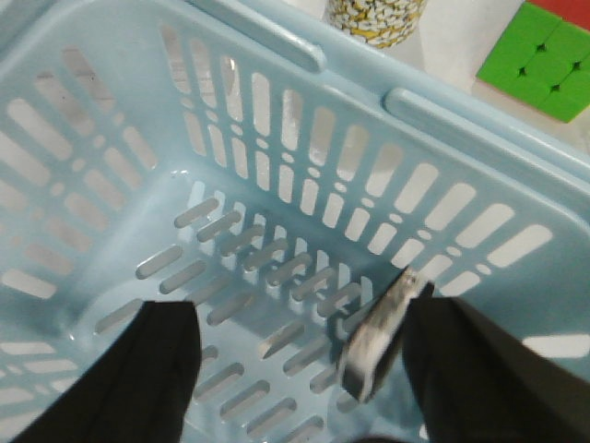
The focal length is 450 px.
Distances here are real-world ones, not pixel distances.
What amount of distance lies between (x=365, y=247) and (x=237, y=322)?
107mm

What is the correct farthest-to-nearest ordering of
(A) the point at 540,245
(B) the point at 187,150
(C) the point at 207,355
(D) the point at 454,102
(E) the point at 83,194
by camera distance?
(B) the point at 187,150 > (C) the point at 207,355 > (E) the point at 83,194 > (A) the point at 540,245 > (D) the point at 454,102

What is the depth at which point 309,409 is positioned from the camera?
1.019 ft

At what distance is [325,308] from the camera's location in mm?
336

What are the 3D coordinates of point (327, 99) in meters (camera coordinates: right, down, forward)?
(0.017, -0.052, 0.211)

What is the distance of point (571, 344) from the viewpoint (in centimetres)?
19.9

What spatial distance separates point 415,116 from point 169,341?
0.465ft

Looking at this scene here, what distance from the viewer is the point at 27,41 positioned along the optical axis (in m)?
0.20

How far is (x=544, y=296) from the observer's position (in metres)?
0.23

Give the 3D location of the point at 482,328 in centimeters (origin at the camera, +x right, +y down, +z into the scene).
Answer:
(3.9, 2.4, 9.3)

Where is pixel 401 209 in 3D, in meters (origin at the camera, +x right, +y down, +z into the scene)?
(0.062, -0.001, 0.256)

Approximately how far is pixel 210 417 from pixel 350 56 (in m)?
0.25

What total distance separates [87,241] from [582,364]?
0.29 m

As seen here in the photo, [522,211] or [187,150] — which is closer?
[522,211]

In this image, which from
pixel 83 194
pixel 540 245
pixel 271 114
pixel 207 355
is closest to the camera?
pixel 540 245

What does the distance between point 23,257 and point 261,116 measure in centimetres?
16.5

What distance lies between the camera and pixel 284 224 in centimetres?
35.3

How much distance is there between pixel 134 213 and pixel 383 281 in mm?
196

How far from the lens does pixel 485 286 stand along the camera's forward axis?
0.27 metres

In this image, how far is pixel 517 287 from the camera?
0.25 meters

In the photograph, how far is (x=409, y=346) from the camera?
110 millimetres

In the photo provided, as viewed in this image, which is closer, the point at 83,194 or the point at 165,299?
the point at 83,194
